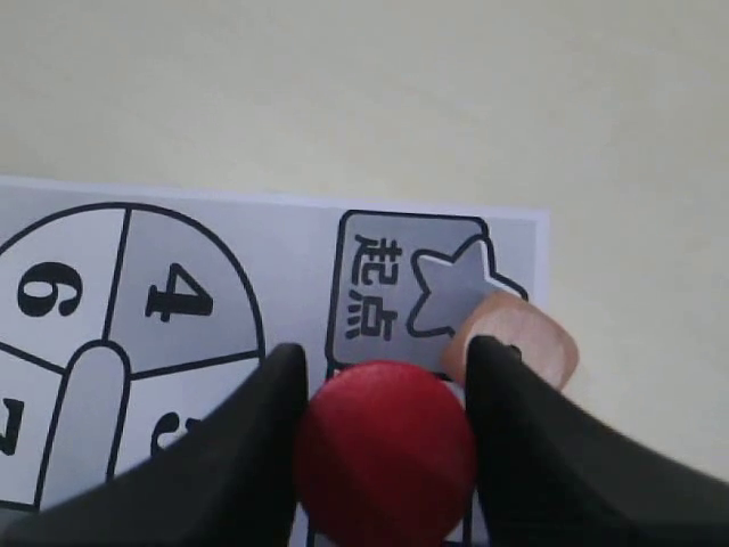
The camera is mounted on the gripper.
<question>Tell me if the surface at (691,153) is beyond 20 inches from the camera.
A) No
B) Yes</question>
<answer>A) No</answer>
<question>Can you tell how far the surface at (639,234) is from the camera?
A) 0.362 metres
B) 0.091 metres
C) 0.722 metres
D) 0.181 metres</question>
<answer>D) 0.181 metres</answer>
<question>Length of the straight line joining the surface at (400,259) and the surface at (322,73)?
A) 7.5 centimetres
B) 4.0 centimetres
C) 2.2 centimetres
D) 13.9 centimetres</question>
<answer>A) 7.5 centimetres</answer>
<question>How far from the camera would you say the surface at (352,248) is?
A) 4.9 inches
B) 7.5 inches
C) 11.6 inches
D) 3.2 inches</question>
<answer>B) 7.5 inches</answer>
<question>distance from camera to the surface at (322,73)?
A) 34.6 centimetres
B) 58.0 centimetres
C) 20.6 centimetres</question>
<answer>C) 20.6 centimetres</answer>
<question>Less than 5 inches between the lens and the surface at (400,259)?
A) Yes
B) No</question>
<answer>B) No</answer>
